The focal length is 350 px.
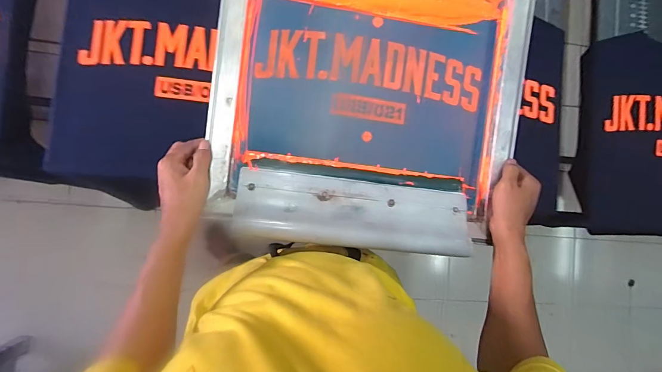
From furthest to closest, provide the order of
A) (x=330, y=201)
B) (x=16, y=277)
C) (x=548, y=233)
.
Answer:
(x=548, y=233) → (x=16, y=277) → (x=330, y=201)

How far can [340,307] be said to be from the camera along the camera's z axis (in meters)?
0.355

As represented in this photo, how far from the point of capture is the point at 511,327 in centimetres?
47.2

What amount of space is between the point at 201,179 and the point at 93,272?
125.5 cm

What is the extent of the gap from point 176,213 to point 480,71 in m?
0.501

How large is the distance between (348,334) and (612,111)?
2.339 ft

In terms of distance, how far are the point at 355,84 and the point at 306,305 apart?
33.7 cm

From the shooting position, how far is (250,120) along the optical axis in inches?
20.72

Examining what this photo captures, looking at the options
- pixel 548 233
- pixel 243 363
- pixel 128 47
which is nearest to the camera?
pixel 243 363

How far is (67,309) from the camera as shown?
52.07 inches

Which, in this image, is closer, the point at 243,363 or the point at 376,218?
the point at 243,363

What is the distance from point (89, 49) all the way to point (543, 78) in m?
0.799

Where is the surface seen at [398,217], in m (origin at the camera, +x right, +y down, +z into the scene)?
(0.099, 0.047, 0.517)

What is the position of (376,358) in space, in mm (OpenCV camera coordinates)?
(36, 138, 281)

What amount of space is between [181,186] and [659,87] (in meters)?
0.894

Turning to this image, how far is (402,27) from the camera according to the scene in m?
0.546

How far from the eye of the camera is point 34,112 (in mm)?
592

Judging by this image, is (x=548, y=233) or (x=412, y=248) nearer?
(x=412, y=248)

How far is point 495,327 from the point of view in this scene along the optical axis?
1.587 feet

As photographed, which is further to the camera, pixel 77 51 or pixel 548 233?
pixel 548 233

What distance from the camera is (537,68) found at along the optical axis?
68.0cm

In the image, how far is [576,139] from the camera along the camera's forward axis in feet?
2.377

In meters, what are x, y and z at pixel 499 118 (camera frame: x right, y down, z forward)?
(0.265, -0.106, 0.551)
